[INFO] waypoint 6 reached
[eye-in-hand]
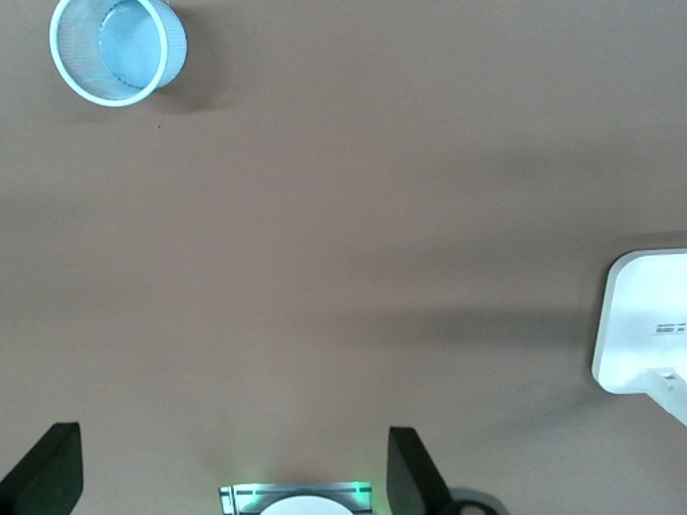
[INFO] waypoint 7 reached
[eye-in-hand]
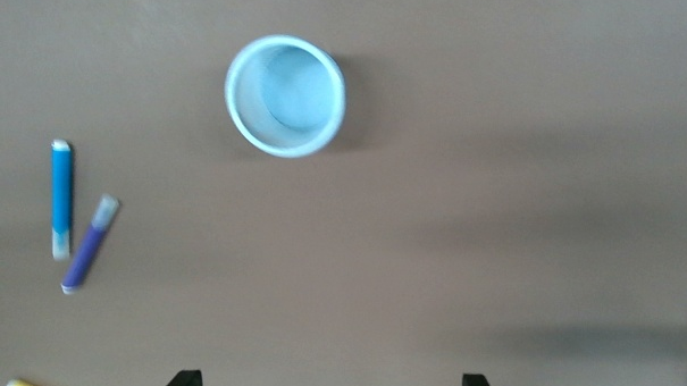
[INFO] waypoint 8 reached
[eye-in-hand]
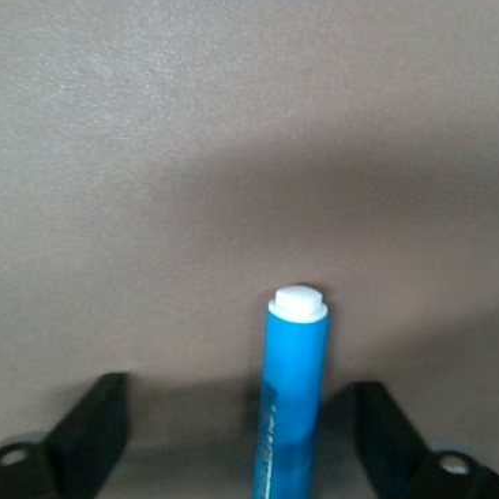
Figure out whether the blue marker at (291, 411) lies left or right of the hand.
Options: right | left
right
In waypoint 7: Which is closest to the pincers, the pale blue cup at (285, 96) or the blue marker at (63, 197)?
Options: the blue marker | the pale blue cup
the pale blue cup
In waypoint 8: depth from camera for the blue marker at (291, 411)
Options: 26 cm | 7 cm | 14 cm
14 cm
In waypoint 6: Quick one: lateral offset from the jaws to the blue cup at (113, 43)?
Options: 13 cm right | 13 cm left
13 cm left
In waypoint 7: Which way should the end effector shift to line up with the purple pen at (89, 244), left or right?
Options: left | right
left
